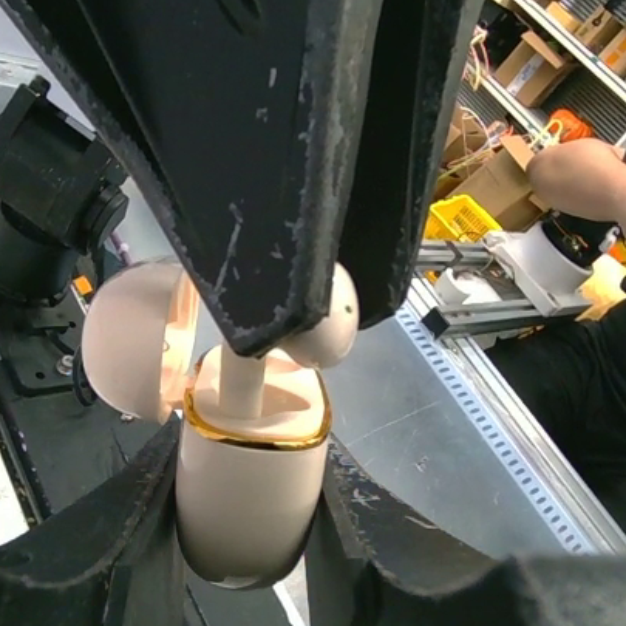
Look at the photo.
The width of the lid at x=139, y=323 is 0.02 metres.
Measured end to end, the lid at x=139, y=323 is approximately 0.03 metres.
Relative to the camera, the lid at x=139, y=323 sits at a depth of 0.10 metres.
